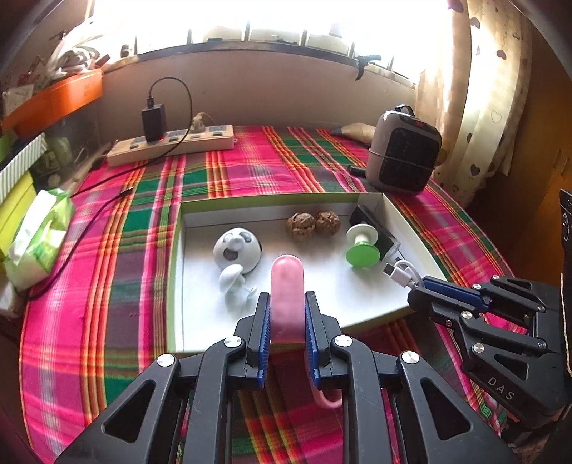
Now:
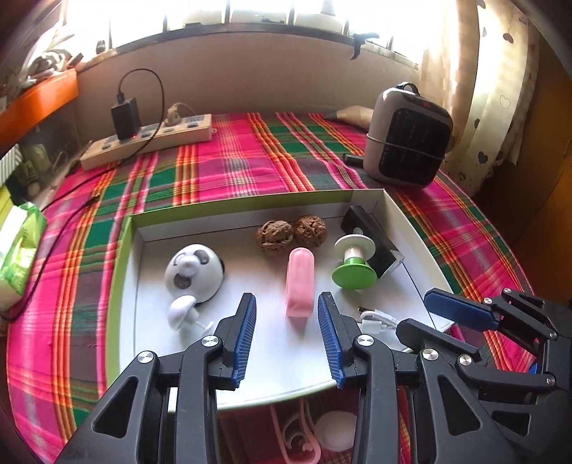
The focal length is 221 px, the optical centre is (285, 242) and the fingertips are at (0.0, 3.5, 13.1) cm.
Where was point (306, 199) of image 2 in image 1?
[322, 198]
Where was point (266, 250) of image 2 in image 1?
[295, 234]
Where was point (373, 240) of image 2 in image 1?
[376, 229]
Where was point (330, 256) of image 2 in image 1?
[342, 242]
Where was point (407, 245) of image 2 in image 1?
[402, 237]
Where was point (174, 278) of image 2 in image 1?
[224, 251]
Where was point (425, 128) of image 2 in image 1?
[417, 144]
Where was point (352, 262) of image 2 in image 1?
[361, 243]
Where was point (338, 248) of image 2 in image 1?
[350, 234]
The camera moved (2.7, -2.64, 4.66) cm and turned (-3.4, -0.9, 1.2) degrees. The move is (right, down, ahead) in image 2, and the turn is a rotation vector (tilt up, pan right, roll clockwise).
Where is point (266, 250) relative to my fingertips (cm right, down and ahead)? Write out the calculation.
Same point in image 1: (295, 234)
Lens distortion: small
Without the rotation = (295, 234) rotated by (3.4, 0.9, -1.2) degrees = (298, 221)
Parallax in x = 298 - 266 = 32 px
Pixels from centre = 298 - 285 = 13 px
Depth = (focal length · move right - pixels from centre · move ahead) / parallax = (221 · 2.7 - 13 · 4.66) / 32 = (596.7 - 60.58) / 32 = 536.12 / 32 = 16.8 cm
Right of the camera = (x - centre x) · depth / focal length = (266 - 285) · 16.8 / 221 = -1.4 cm
Down from the camera = (y - centre y) · depth / focal length = (250 - 242) · 16.8 / 221 = 0.6 cm
Offset = (right, down, depth) - fingertips = (-1.4, 0.6, 16.8) - (0.0, 3.5, 13.1) = (-1.4, -2.9, 3.7) cm
Between the fingers? no
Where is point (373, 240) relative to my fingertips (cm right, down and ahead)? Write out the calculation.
Same point in image 1: (376, 229)
Lens distortion: small
Without the rotation = (376, 229) rotated by (3.4, 0.9, -1.2) degrees = (380, 214)
Parallax in y = 214 - 240 = -26 px
Pixels from centre = 214 - 242 = -28 px
Depth = (focal length · move down - pixels from centre · move ahead) / parallax = (221 · (-2.64) - (-28) · 4.66) / (-26) = (-583.44 - (-130.48)) / (-26) = -452.96 / (-26) = 17.4 cm
Right of the camera ≈ 7.3 cm
Down from the camera ≈ -0.2 cm
Offset = (right, down, depth) - fingertips = (7.3, -0.2, 17.4) - (0.0, 3.5, 13.1) = (7.3, -3.7, 4.3) cm
Between the fingers? no
